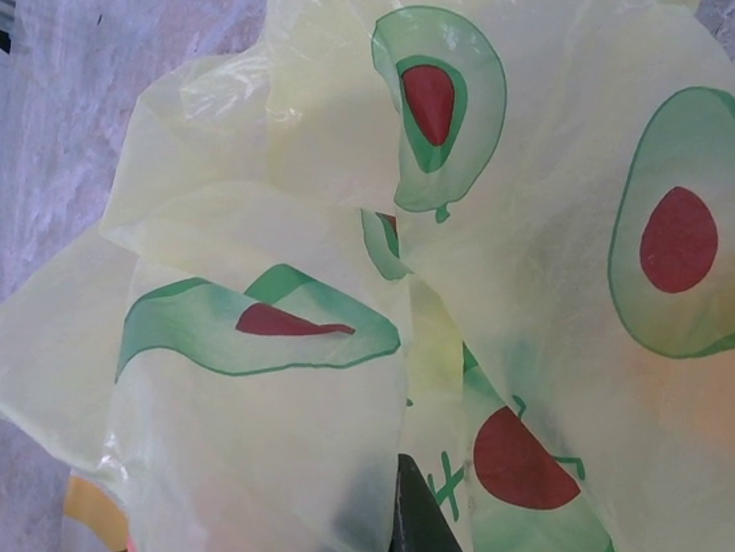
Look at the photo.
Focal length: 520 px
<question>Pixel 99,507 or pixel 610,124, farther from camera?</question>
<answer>pixel 99,507</answer>
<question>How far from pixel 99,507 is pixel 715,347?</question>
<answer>42.8 cm</answer>
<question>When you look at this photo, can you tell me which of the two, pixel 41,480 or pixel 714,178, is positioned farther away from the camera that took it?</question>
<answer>pixel 41,480</answer>
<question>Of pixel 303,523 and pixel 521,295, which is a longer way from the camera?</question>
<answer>pixel 521,295</answer>
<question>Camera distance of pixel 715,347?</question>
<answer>17.3 cm</answer>
